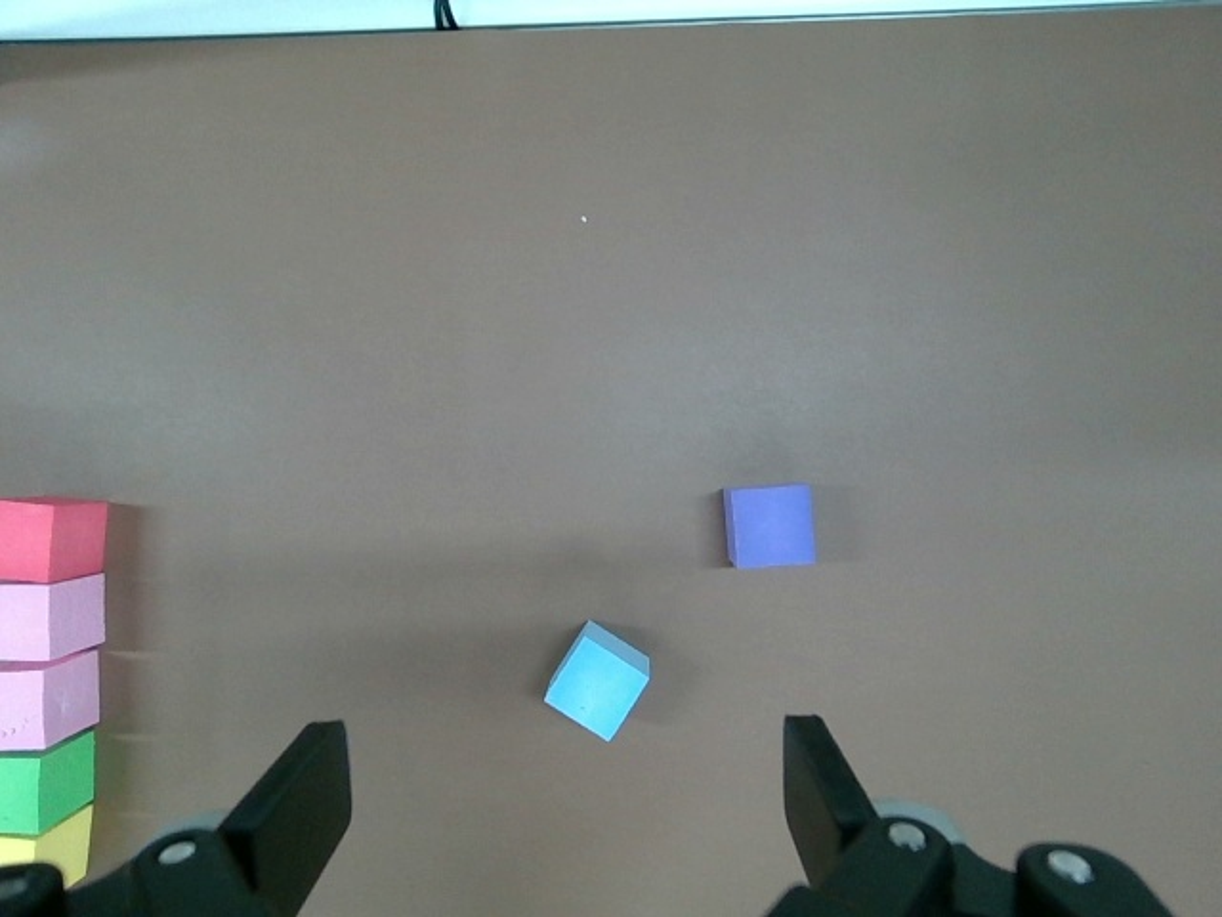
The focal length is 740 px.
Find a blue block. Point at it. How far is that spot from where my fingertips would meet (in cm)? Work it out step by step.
Where the fingertips would meet: at (566, 730), depth ≈ 16.4 cm
Blue block: at (600, 679), depth ≈ 56.1 cm
Forward = object depth - fingertip depth = 56.1 - 16.4 = 39.7 cm
Right of the fingertips ≈ -0.1 cm
Down from the fingertips ≈ 10.5 cm
Total distance = √(forward² + right² + down²) = √(39.7² + (-0.1)² + 10.5²) = 41.1 cm
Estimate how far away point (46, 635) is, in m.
0.576
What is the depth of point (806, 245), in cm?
61.4
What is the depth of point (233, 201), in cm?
62.9
